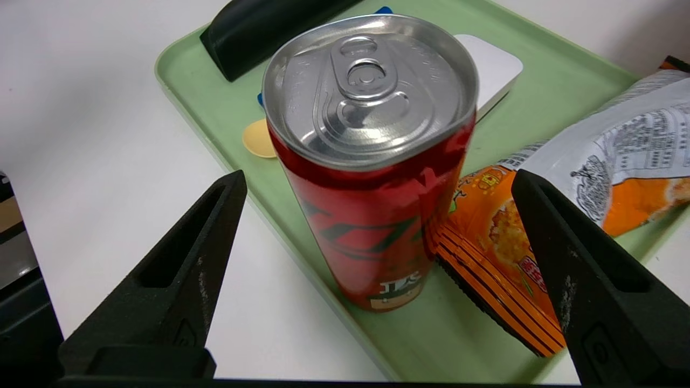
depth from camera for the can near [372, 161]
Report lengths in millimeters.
80mm.
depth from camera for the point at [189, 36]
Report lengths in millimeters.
327mm.
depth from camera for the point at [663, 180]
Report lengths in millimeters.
183mm.
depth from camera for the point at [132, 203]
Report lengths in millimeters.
253mm.
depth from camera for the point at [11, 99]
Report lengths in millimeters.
315mm.
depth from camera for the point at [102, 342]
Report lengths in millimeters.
65mm.
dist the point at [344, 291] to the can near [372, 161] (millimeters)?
126mm.
